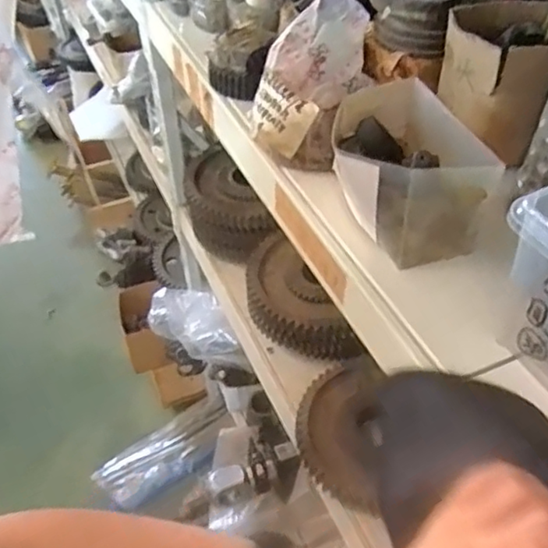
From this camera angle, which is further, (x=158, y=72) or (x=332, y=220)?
(x=158, y=72)

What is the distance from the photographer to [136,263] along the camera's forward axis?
1628mm

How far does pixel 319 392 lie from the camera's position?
790 millimetres

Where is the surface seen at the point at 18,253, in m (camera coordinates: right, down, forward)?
(-0.879, -0.069, 2.105)

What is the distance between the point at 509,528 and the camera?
0.314m

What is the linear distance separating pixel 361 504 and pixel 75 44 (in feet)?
6.349

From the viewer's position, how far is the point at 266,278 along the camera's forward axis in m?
0.860

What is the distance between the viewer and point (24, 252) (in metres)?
2.102

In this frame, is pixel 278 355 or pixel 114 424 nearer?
pixel 278 355

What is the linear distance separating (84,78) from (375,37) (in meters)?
1.608

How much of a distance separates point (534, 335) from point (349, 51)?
0.303m

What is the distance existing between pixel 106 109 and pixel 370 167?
147.6 centimetres

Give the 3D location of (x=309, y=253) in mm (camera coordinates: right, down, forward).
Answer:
(31, -18, 526)

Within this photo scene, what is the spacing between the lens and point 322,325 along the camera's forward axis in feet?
2.565

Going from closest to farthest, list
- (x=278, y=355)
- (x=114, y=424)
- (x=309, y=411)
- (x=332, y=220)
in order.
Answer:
(x=332, y=220) → (x=309, y=411) → (x=278, y=355) → (x=114, y=424)

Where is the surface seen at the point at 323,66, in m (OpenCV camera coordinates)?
(0.045, -0.187, 0.545)

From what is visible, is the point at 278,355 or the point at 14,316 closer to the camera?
the point at 278,355

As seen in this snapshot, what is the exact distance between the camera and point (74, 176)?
1957mm

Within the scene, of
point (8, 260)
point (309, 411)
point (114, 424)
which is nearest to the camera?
point (309, 411)

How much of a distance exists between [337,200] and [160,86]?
504mm

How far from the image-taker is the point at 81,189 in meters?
1.961

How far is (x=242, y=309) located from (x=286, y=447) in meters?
0.292

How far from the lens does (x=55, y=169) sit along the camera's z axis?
1.980m
